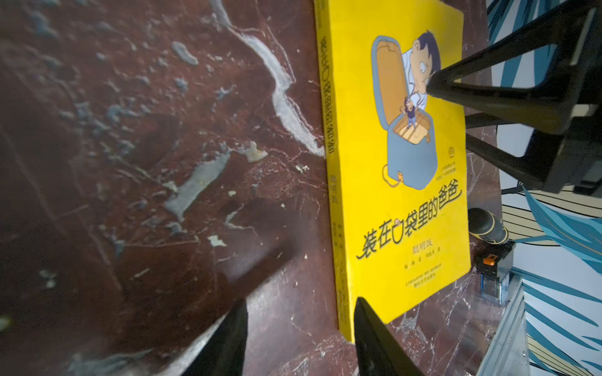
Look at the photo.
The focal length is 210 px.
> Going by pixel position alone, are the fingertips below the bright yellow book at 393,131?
yes
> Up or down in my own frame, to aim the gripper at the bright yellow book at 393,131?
up
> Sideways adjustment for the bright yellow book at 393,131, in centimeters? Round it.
right 6 centimeters
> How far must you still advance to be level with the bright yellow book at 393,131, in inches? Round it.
approximately 3 inches
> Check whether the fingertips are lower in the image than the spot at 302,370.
no
